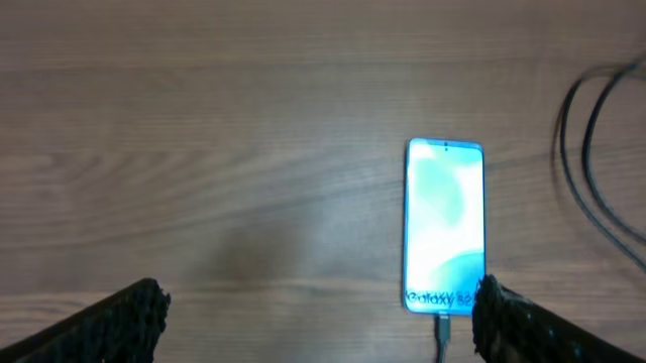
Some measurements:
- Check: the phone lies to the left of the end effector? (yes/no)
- no
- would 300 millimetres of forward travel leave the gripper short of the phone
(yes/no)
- no
